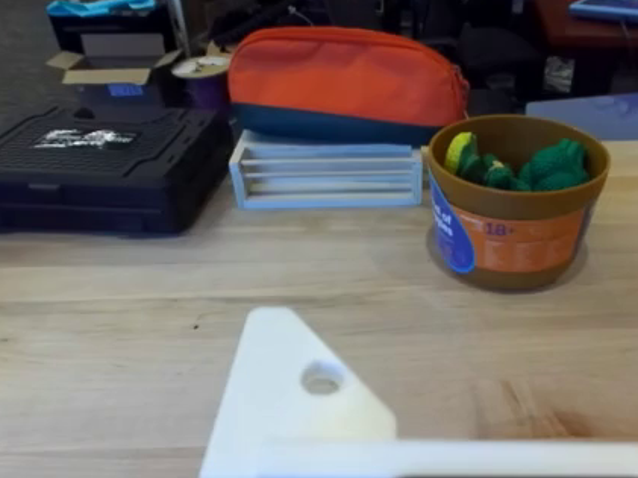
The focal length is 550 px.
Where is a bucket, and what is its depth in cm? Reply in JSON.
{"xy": [508, 232], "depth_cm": 40.5}
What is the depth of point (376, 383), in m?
0.374
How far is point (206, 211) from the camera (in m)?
0.554
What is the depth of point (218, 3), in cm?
315.2
